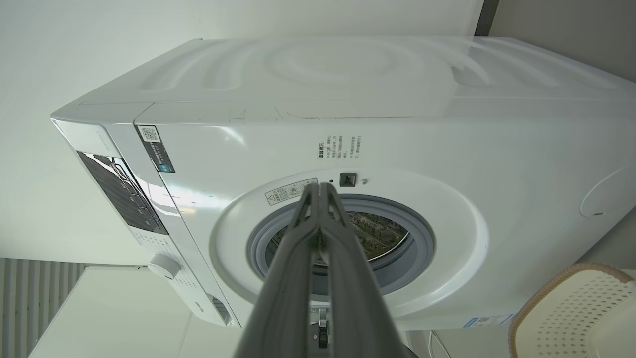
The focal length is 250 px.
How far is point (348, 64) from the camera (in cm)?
44.3
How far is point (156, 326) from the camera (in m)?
1.115
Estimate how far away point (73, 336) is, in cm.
106.5
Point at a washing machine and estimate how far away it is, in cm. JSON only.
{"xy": [447, 129], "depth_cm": 27.2}
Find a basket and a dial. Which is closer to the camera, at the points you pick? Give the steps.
Basket: pixel (581, 309), depth: about 40.4 cm
Dial: pixel (164, 266), depth: about 44.5 cm
Compare the depths: 40.4 < 44.5
Answer: basket
